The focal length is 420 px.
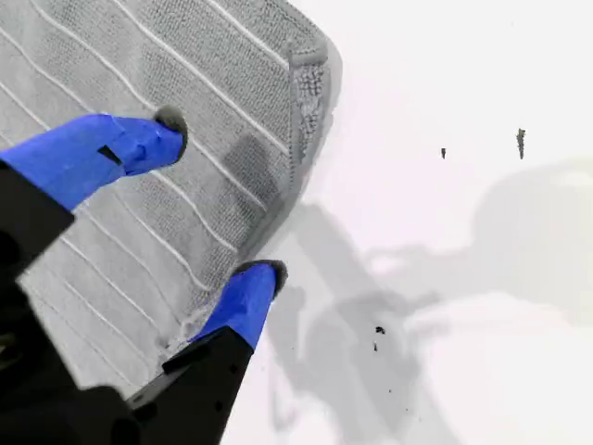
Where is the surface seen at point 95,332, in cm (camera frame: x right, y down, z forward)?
(-12.8, 6.9, 26.4)

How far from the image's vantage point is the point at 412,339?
0.16 meters

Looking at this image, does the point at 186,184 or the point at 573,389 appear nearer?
the point at 573,389

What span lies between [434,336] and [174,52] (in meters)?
0.16

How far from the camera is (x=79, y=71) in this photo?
21.8 cm

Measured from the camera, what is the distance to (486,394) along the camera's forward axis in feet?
0.51

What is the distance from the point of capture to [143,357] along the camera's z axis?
24.8cm

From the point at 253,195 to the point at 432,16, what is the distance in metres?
0.10

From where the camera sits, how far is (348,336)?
0.18 meters

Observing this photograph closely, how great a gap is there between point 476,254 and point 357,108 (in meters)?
0.07

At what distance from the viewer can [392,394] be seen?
174mm

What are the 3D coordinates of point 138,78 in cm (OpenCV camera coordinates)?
(-7.6, -6.8, 19.8)

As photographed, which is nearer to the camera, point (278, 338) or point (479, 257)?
point (479, 257)

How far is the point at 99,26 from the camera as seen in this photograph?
204 mm

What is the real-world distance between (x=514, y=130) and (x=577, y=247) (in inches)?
1.61

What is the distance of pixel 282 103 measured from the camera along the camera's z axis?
166 mm

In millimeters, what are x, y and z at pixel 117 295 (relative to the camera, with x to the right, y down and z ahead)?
(-106, 43, 244)

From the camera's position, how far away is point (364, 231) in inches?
6.36

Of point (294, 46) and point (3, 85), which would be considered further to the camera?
point (3, 85)

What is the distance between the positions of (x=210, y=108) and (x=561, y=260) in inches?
5.70

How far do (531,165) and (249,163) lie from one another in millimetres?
106
